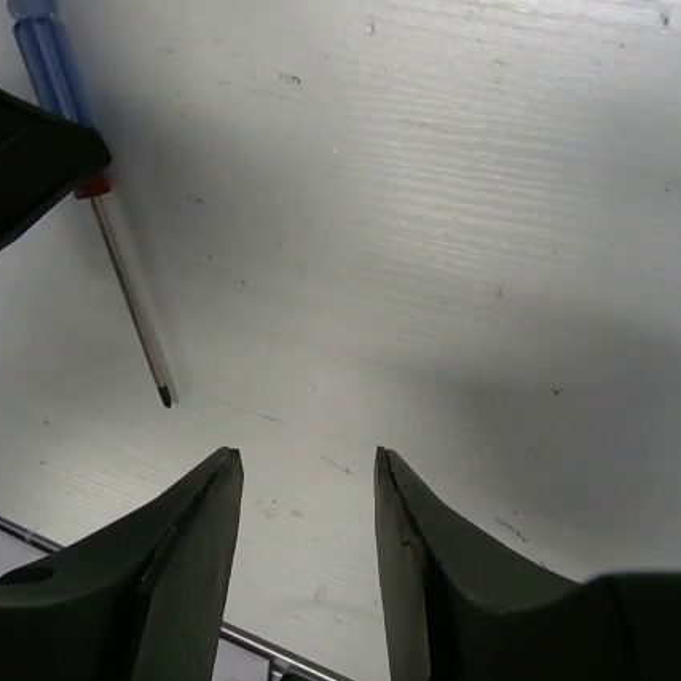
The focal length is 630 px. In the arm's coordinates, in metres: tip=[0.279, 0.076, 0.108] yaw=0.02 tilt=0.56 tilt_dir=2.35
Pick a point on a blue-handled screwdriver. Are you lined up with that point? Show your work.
Blue-handled screwdriver: pixel (48, 55)
Going straight down, the gripper lands at: (424, 323)
Gap right in the image ≈ -0.145 m
Gap up in the image ≈ 0.087 m
Image right, in the arm's axes = (cos(yaw), sin(yaw)) = (cos(0.02), sin(0.02)) = (1.000, 0.020)
Image up, in the arm's axes = (-sin(yaw), cos(yaw)) = (-0.020, 1.000)
Move = gap right × image right + gap up × image up = -0.145 × (1.000, 0.020) + 0.087 × (-0.020, 1.000) = (-0.147, 0.084) m
New position = tip + move = (0.279, 0.076) + (-0.147, 0.084) = (0.132, 0.160) m
Distance to move = √((-0.147)² + 0.084²) = 0.169 m
Lined up (within 0.02 m)? 0.169 ≥ 0.02, so no
